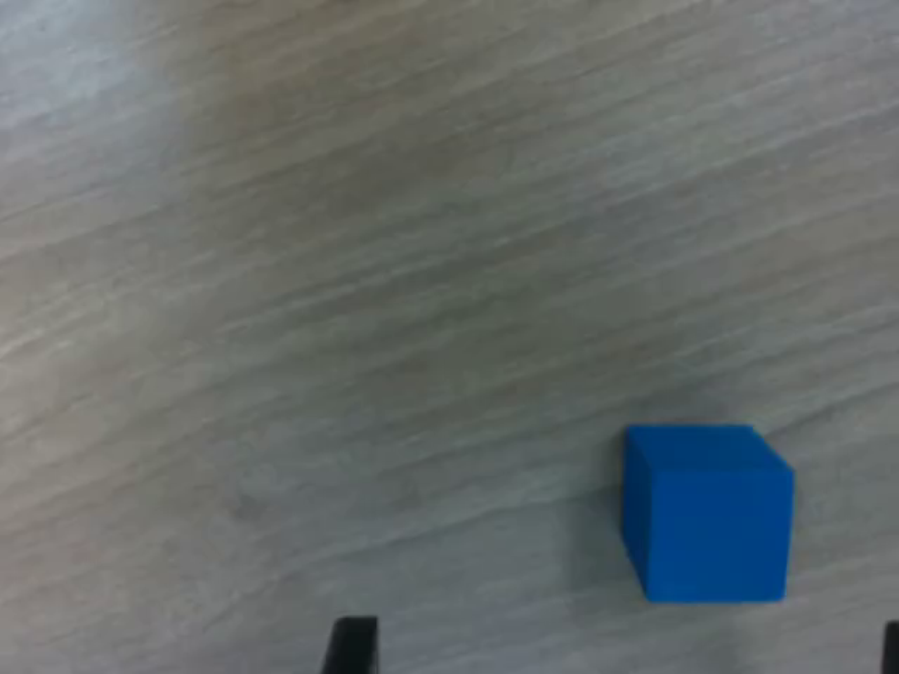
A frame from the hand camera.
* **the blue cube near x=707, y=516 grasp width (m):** 0.033
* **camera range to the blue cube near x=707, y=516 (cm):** 15.5
